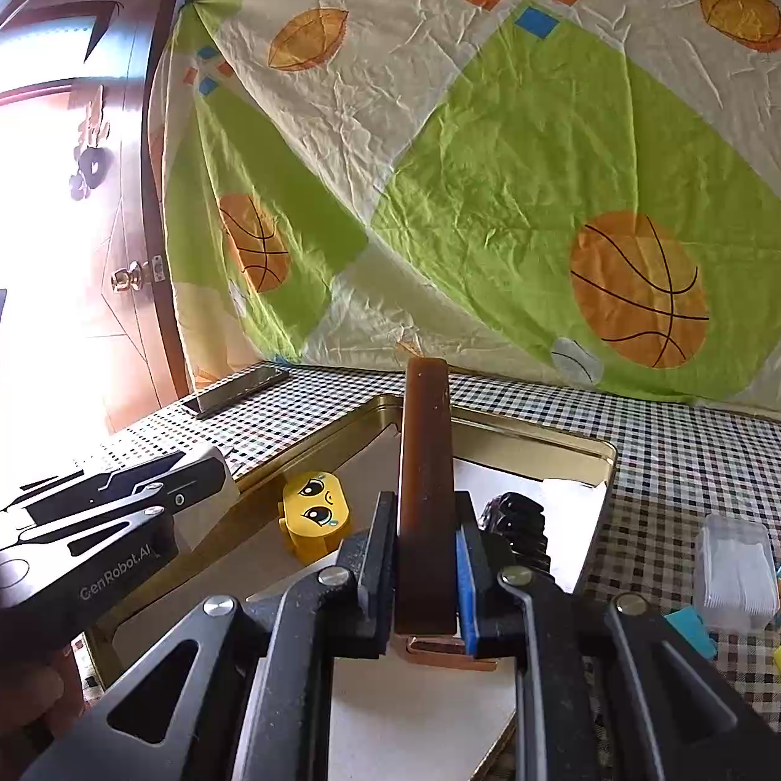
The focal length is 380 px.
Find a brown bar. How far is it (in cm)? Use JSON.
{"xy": [427, 515], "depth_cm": 10.6}
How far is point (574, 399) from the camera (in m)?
0.399
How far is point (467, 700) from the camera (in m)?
0.128
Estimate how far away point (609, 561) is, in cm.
19.7
